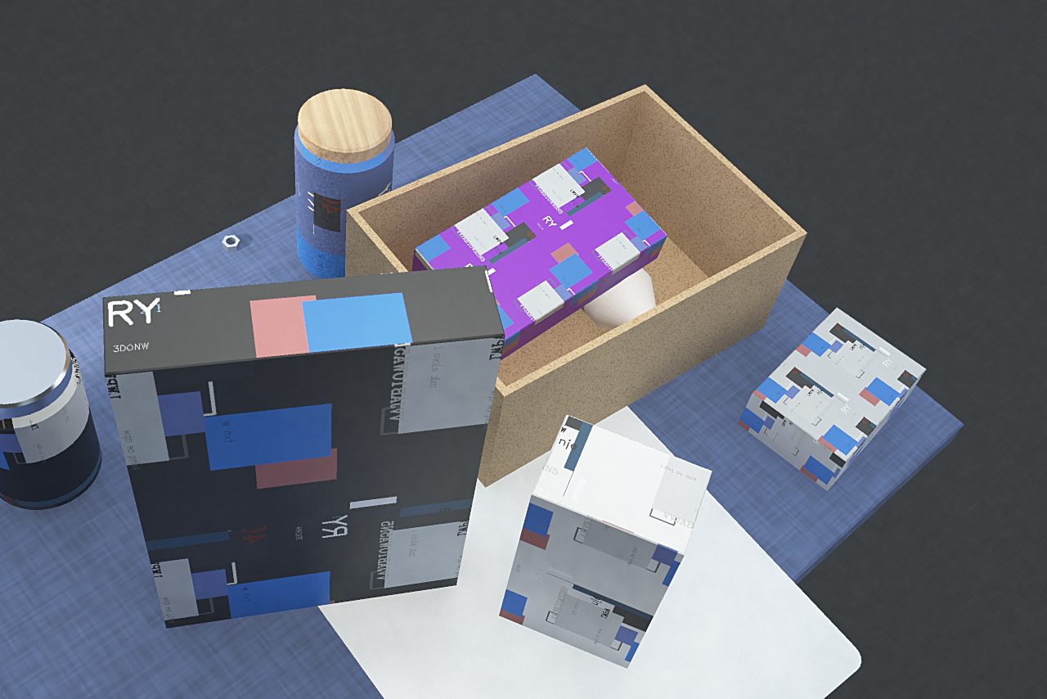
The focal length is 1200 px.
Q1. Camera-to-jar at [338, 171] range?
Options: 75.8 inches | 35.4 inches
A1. 35.4 inches

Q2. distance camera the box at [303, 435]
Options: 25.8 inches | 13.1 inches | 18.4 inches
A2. 25.8 inches

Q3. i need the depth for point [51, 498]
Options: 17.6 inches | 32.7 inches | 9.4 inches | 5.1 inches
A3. 32.7 inches

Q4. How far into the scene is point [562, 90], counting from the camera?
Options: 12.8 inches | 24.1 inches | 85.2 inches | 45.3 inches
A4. 85.2 inches

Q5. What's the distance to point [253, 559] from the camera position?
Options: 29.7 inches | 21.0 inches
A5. 29.7 inches

